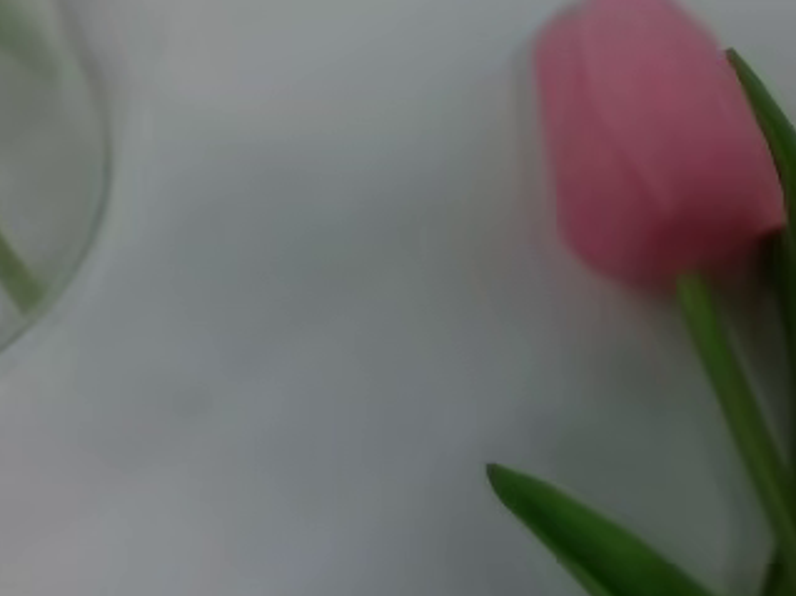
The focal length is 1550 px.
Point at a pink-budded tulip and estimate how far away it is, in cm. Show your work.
Location: (664, 180)
Edges: (551, 166), (740, 88)
Apparent size = √((740 - 551)² + (166 - 88)²) = 204 px
Physical size ≈ 3.1 cm
Depth = focal length × physical size / apparent size = 1550 × 3.1 / 204 = 23.6 cm
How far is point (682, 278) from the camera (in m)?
0.24
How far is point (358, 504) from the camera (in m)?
0.24
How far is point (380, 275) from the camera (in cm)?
25.3
